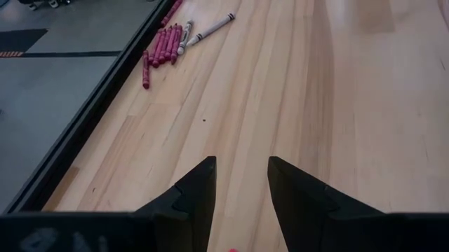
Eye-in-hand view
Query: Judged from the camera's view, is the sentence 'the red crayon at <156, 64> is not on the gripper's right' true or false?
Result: True.
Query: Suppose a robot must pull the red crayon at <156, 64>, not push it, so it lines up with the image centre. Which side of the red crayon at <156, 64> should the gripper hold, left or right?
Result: Right.
